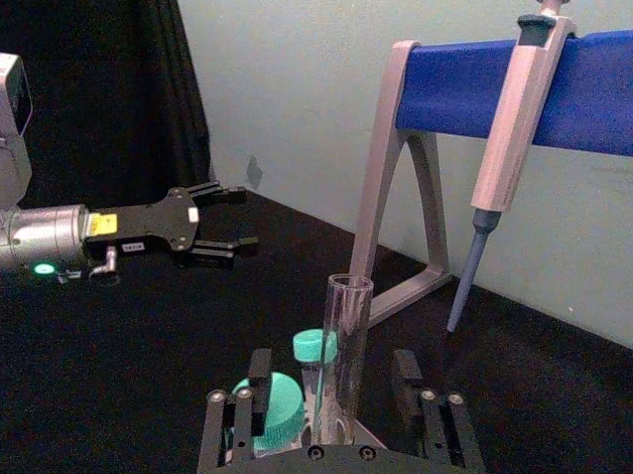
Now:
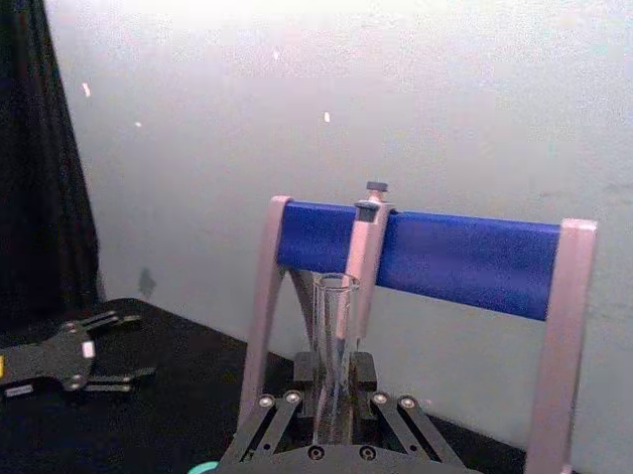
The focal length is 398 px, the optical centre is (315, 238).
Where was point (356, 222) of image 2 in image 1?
[516, 49]
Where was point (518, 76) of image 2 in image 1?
out of view
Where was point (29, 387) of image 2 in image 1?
[141, 245]
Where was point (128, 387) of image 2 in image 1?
[232, 254]
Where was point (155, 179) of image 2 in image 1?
[260, 56]
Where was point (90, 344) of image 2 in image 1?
[195, 210]
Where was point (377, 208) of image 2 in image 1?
[552, 25]
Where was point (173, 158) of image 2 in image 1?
[278, 28]
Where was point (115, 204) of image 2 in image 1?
[222, 90]
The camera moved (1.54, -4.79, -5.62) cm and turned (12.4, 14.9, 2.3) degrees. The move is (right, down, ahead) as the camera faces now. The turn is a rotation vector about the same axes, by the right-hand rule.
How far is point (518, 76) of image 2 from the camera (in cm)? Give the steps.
In image 1: out of view, so can't triangulate
Depth by eye ≈ 36.6 cm
